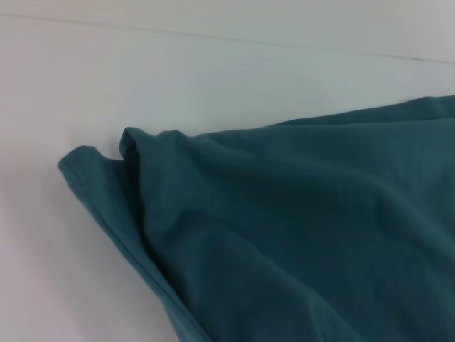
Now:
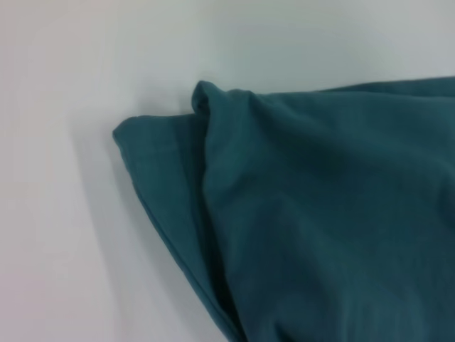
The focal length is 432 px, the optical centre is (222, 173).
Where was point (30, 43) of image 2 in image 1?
out of view
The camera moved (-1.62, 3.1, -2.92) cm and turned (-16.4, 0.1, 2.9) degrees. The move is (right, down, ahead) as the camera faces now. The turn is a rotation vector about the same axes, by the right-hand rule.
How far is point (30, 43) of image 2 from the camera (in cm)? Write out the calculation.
Match in image 1: out of view, so can't triangulate
Depth ≈ 23.8 cm
